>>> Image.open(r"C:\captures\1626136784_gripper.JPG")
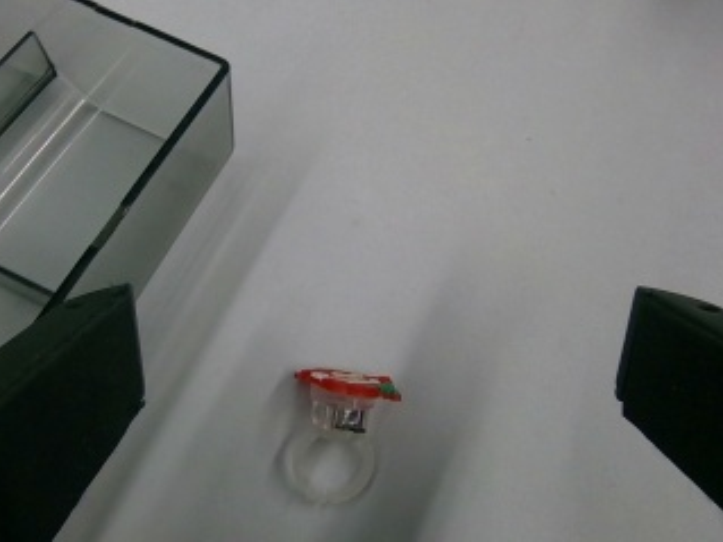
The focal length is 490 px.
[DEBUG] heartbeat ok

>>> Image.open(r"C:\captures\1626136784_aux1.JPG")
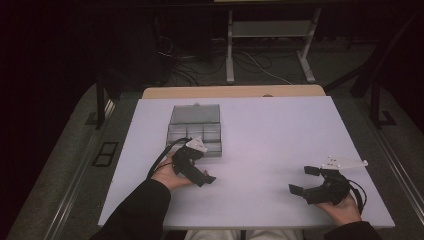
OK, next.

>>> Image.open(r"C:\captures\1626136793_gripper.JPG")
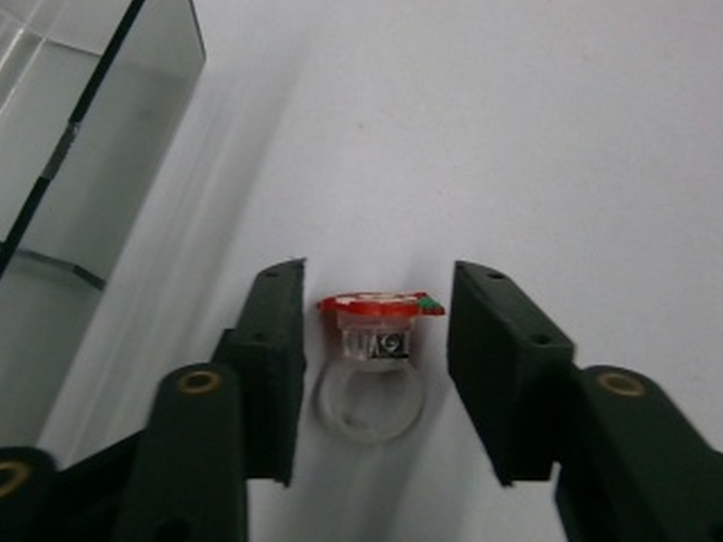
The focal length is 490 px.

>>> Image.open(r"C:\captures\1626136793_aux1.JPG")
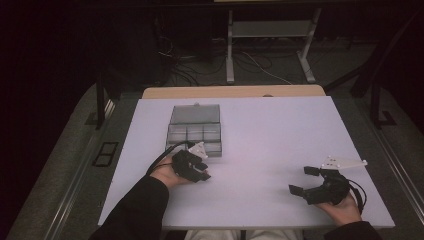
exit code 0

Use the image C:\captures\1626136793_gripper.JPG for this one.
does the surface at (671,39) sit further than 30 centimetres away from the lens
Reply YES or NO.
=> NO
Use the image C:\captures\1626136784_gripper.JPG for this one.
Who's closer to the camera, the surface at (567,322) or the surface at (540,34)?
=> the surface at (567,322)
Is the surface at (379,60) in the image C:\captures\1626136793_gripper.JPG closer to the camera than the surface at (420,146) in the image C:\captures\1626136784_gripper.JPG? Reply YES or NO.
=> YES
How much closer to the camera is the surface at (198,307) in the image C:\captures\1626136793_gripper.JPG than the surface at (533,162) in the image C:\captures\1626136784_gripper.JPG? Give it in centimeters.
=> 5.9 centimetres
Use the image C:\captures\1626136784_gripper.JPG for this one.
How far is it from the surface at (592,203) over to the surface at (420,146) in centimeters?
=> ~6.2 centimetres
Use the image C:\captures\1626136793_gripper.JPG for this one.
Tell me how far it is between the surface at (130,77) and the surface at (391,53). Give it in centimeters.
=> ~7.7 centimetres
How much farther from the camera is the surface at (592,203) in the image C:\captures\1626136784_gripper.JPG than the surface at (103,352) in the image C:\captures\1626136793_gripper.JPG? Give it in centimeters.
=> 6.2 centimetres
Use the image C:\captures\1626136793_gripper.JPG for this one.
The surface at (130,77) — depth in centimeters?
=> ~8.7 centimetres
